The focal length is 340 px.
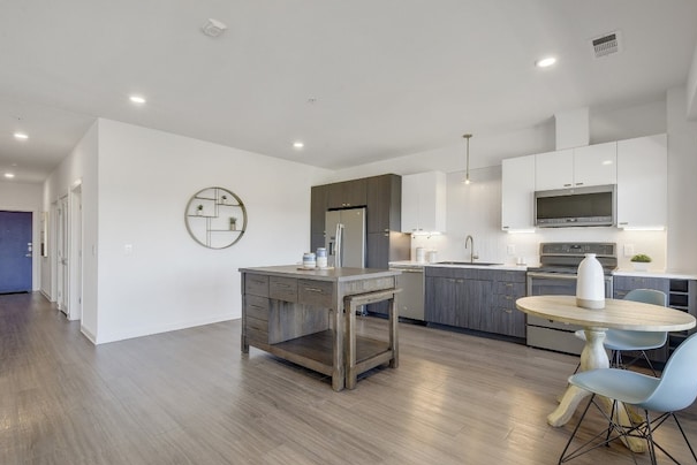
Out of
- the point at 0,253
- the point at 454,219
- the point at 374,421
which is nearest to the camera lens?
the point at 374,421

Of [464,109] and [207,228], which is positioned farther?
[207,228]

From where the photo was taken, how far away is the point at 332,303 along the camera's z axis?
2792 millimetres

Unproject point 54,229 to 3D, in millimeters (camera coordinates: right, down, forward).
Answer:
(-5725, -56, 6582)

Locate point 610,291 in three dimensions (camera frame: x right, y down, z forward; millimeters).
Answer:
(2581, 587, 3454)

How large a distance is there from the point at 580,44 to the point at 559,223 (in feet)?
6.63

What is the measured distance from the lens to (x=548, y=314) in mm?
2060

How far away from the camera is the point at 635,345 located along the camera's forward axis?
2.50 metres

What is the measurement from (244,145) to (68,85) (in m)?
2.30

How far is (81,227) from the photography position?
490 cm

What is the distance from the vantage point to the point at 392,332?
3.29 m

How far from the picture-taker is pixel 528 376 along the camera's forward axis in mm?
3064

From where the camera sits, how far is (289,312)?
11.7 ft

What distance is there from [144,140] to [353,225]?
10.6 ft

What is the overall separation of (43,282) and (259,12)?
9.05m

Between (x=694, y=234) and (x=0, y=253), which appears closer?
(x=694, y=234)

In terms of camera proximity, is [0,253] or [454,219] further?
[0,253]

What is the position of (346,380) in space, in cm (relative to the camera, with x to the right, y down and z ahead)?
(-2, 122, 282)

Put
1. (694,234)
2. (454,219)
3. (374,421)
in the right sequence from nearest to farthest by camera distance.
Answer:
(374,421) → (694,234) → (454,219)

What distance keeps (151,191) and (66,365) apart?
217 centimetres

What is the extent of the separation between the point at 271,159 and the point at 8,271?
23.6 feet

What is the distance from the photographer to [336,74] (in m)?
3.05

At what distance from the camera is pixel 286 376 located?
3.02 m
